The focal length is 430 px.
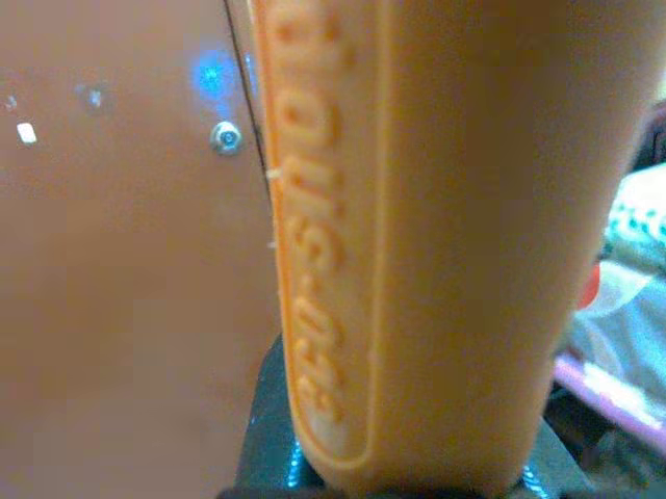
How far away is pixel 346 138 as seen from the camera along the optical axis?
47mm

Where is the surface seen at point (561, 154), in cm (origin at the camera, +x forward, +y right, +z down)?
(4.4, 2.3, -1.0)

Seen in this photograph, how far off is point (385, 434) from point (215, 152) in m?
0.791

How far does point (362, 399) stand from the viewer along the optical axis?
6.1cm

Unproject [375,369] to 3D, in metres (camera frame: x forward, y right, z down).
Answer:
(0.058, 0.005, 0.017)

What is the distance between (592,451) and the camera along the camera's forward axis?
36.59 inches

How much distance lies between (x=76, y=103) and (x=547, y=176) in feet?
2.725

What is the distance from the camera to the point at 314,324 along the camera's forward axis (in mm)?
61

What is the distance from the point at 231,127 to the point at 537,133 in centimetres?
79.1

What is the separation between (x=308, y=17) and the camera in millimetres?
43

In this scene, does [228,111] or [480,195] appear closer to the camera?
[480,195]

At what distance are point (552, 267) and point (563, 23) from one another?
0.026m

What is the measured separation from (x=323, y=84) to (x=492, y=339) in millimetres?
36

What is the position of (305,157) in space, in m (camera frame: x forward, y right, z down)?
(0.051, -0.004, -0.011)

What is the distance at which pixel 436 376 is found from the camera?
0.056m

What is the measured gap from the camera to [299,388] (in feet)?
0.225

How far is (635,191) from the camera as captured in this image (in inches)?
29.07

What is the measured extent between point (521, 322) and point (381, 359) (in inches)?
0.72

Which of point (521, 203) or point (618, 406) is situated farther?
point (618, 406)

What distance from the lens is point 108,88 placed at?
0.709 metres
